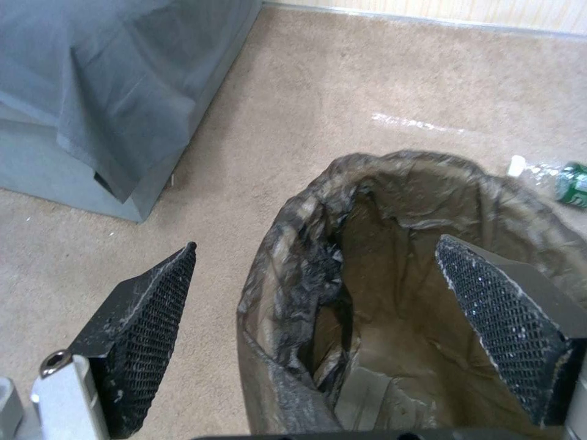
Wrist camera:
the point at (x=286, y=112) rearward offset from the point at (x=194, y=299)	232 millimeters
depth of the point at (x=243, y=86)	779 millimeters
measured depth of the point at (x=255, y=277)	213 millimeters
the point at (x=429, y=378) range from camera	399 millimeters
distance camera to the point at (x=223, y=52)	634 millimeters
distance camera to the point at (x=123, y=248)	545 millimeters
